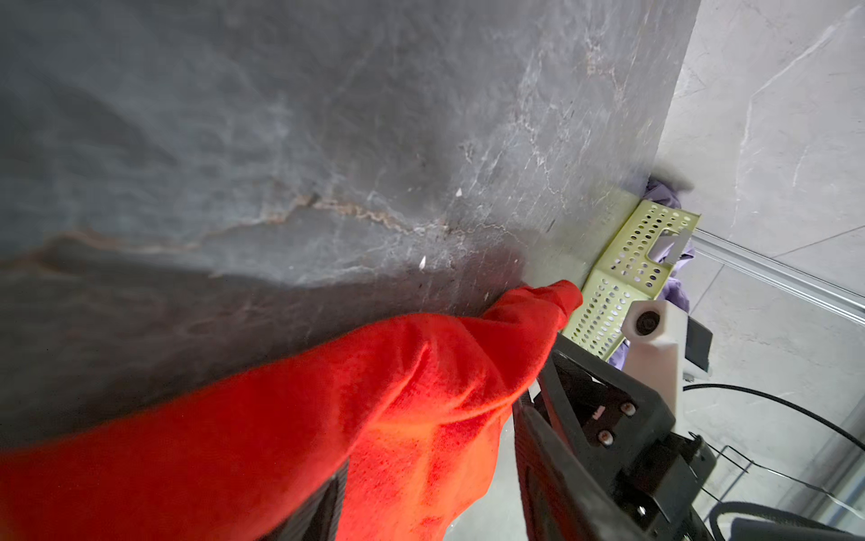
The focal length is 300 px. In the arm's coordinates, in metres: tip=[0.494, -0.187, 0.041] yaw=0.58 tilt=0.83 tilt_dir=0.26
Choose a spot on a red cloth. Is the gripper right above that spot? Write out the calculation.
Red cloth: pixel (401, 395)
Spot straight below the gripper: (424, 429)
Offset right in the picture ≈ -0.003 m
Offset up in the picture ≈ 0.016 m
Picture right, in the arm's axes = (cos(yaw), sin(yaw)) = (cos(0.58), sin(0.58)) = (0.836, 0.548)
Picture up, in the arm's axes = (-sin(yaw), cos(yaw)) = (-0.548, 0.836)
Move = offset right × picture right + offset up × picture up = -0.003 × (0.836, 0.548) + 0.016 × (-0.548, 0.836) = (-0.011, 0.012) m
Target = tip + move = (0.494, -0.187) + (-0.011, 0.012) = (0.483, -0.175) m
Length of the move = √((-0.011)² + 0.012²) = 0.016 m
Lined up (within 0.02 m)? 0.016 < 0.02, so yes
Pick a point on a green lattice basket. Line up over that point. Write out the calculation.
Green lattice basket: pixel (626, 278)
Spot straight below the gripper: (424, 429)
Offset right in the picture ≈ 0.386 m
Offset up in the picture ≈ -0.194 m (measured in the arm's xy plane; from this camera angle, the point appears above the landing spot)
Picture right, in the arm's axes = (cos(yaw), sin(yaw)) = (cos(0.58), sin(0.58)) = (0.836, 0.548)
Picture up, in the arm's axes = (-sin(yaw), cos(yaw)) = (-0.548, 0.836)
Move = offset right × picture right + offset up × picture up = 0.386 × (0.836, 0.548) + (-0.194) × (-0.548, 0.836) = (0.429, 0.049) m
Target = tip + move = (0.494, -0.187) + (0.429, 0.049) = (0.923, -0.138) m
Length of the move = √(0.429² + 0.049²) = 0.432 m
Lined up already (within 0.02 m)? 0.432 ≥ 0.02, so no
